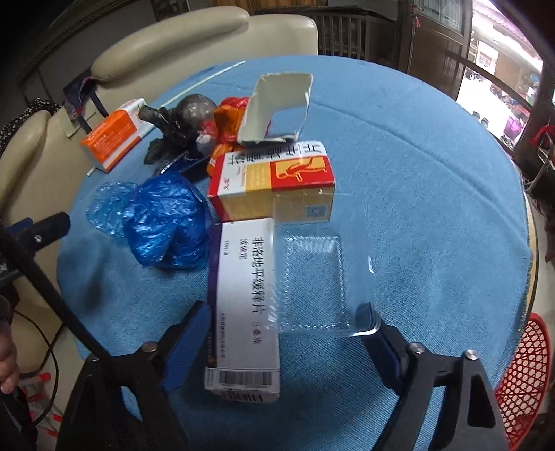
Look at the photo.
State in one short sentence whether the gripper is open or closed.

The gripper is open.

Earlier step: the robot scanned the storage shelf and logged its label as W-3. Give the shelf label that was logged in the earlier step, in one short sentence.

The shelf label logged was W-3.

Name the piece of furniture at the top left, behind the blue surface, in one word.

Chair

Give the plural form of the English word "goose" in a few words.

The plural is geese

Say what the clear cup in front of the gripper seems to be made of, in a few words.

Clear plastic

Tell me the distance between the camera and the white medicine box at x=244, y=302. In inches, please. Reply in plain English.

The white medicine box at x=244, y=302 is at a depth of 4.7in.

